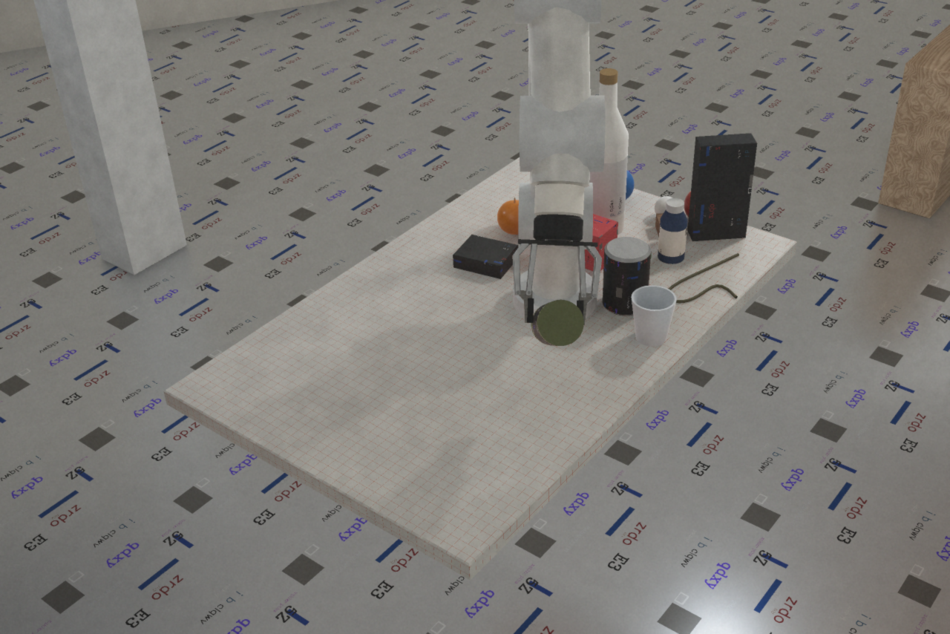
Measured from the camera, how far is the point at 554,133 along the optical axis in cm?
152.8

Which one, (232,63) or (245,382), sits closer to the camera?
(245,382)

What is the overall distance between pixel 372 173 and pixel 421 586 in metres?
1.792

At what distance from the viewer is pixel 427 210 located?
11.827 feet

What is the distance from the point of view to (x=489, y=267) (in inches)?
77.36

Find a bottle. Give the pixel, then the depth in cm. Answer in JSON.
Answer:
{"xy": [672, 232], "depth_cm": 195.3}

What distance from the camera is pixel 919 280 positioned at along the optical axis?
126.05 inches

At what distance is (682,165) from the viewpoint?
378.6 centimetres

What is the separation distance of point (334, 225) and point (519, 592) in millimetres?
1562

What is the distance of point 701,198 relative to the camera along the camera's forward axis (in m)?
1.996

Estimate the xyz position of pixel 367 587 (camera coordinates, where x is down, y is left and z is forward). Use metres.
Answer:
(0.556, 0.222, 2.368)

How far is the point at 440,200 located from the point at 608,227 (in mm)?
1741

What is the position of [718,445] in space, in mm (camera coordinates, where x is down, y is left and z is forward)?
(298, -568, 2684)

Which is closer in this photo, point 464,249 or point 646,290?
point 646,290

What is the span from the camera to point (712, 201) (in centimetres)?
200.1

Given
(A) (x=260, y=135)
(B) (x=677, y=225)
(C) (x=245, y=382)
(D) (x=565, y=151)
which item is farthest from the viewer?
(A) (x=260, y=135)

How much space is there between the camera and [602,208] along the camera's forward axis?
203.1cm

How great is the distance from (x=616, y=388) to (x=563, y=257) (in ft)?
0.755
